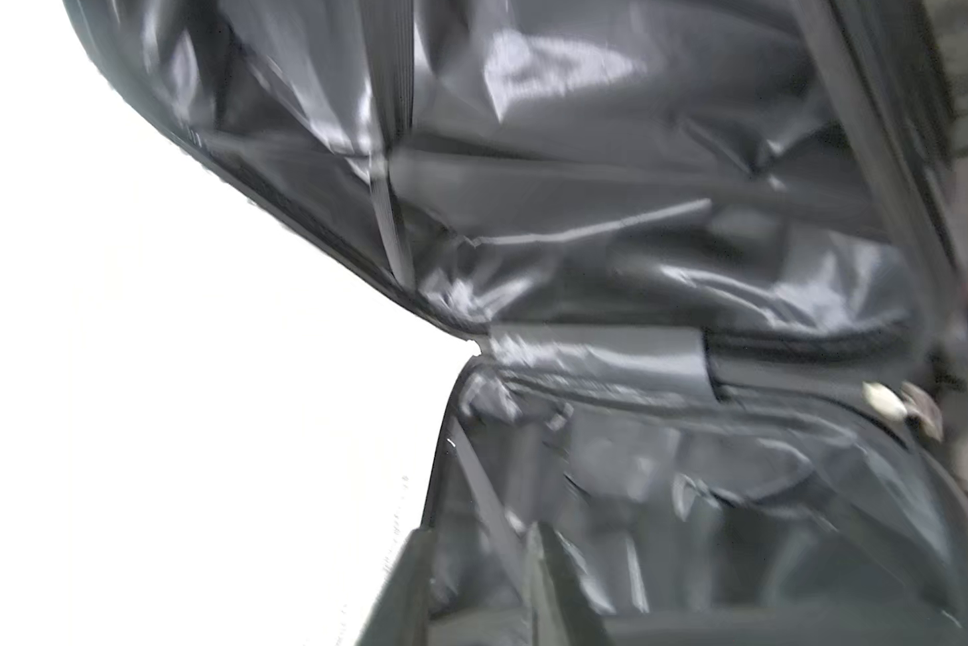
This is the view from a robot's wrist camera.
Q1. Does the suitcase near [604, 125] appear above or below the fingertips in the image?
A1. Above

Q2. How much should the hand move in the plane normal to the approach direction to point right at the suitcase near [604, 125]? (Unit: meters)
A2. Right 0.065 meters, up 0.059 meters

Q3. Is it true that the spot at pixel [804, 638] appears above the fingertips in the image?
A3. No

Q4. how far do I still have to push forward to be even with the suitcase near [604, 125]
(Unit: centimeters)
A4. 17.4 centimeters

